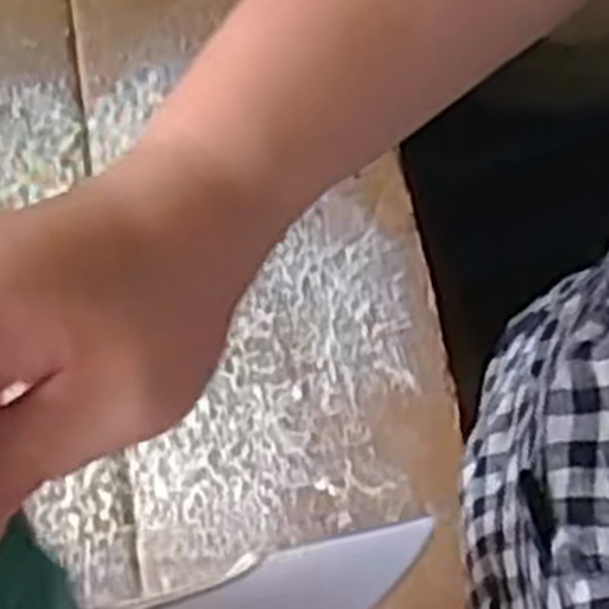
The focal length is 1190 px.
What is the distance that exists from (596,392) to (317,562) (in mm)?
104

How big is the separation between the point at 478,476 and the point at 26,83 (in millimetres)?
282

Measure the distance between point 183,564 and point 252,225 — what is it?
0.223 metres

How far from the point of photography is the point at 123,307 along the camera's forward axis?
27.3cm

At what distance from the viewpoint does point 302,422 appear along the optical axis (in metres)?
0.504

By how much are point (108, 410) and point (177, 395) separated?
1.7 cm

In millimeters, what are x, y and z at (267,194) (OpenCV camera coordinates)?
(-10, -28, 306)

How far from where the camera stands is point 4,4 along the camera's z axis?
577 mm

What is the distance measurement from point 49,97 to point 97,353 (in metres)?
0.313

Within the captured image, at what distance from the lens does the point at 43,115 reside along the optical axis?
21.83 inches

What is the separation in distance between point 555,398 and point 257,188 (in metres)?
0.101

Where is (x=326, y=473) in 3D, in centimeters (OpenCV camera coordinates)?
(0.9, 7.1, 49.6)

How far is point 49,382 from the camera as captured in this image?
278 mm

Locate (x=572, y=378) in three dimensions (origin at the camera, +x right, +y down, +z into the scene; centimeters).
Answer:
(7.3, 2.0, 32.6)

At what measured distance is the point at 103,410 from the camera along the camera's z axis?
28.0 centimetres

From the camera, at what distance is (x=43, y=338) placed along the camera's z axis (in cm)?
27.1

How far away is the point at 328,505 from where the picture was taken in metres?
0.492

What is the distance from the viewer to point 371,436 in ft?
1.647
